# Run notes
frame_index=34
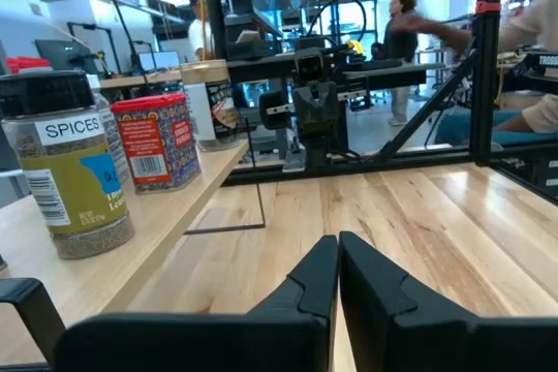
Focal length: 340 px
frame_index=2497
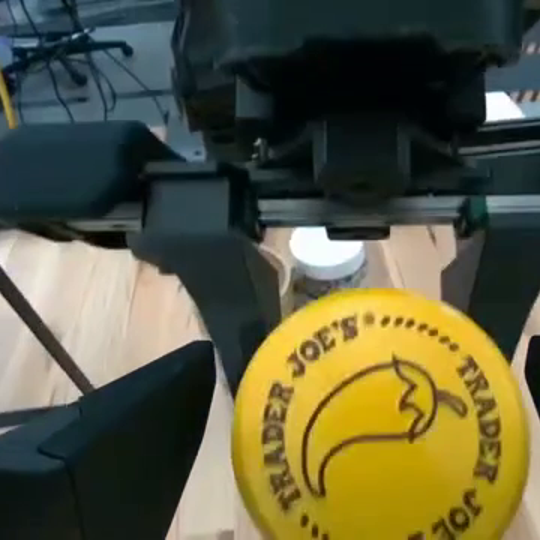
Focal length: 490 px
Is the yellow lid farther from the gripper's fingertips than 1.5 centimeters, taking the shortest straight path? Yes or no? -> yes
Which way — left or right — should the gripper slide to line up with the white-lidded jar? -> left
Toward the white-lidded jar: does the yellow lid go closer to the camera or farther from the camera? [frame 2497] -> farther
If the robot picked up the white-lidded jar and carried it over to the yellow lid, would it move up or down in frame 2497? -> down
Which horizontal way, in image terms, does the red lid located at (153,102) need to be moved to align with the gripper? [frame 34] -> right
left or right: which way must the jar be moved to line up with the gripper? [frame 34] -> right
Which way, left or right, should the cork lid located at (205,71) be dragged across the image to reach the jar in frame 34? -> left
